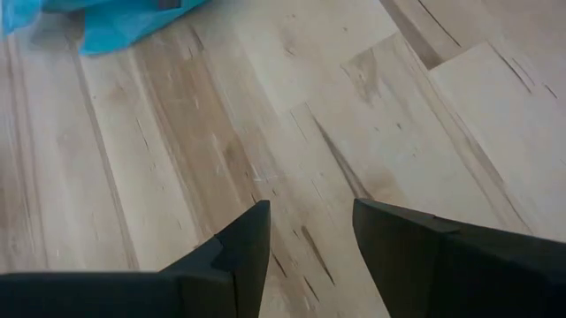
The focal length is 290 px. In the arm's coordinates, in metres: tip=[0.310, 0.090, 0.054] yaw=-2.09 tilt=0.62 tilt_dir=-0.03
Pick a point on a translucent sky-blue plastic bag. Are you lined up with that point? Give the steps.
Translucent sky-blue plastic bag: at (120, 20)
Spot straight below the gripper: (335, 210)
Error right in the picture: about -0.170 m
Error up in the picture: about 0.154 m
Picture right, in the arm's axes = (cos(yaw), sin(yaw)) = (cos(-2.09), sin(-2.09)) = (-0.496, -0.868)
Picture up, in the arm's axes = (-sin(yaw), cos(yaw)) = (0.868, -0.496)
Move = error right * picture right + error up * picture up = -0.170 * (-0.496, -0.868) + 0.154 * (0.868, -0.496) = (0.218, 0.071) m
Target = tip + move = (0.310, 0.090) + (0.218, 0.071) = (0.528, 0.161) m
Length of the move = sqrt(0.218^2 + 0.071^2) = 0.229 m
Lined up (within 0.02 m)? 0.229 >= 0.02, so no
